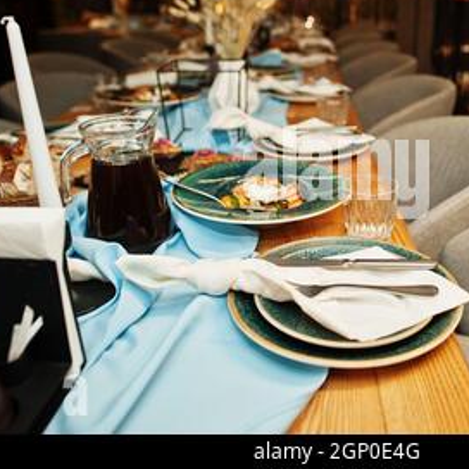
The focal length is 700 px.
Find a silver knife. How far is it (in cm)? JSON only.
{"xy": [356, 264], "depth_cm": 91.9}
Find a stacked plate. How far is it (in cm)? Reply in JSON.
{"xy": [321, 340], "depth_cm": 80.5}
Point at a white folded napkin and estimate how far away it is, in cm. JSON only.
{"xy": [325, 306], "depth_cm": 85.2}
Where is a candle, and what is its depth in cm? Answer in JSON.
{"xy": [31, 119], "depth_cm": 86.8}
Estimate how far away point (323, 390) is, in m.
0.778
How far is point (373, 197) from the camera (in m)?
1.117
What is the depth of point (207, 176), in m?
1.251
